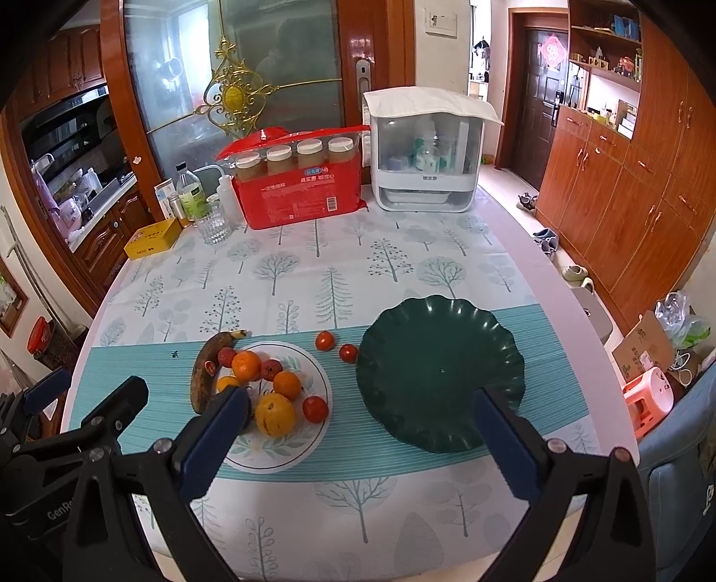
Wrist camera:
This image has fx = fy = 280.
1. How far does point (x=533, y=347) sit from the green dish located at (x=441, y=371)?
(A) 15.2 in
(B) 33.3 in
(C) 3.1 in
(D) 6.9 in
D
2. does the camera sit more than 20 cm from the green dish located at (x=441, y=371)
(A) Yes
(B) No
A
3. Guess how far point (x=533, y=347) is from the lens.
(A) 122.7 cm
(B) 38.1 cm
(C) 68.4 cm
B
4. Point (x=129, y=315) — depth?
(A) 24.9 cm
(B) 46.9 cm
B
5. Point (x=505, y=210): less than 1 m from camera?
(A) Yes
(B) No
A
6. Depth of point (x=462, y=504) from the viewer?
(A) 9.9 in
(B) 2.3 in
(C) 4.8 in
A
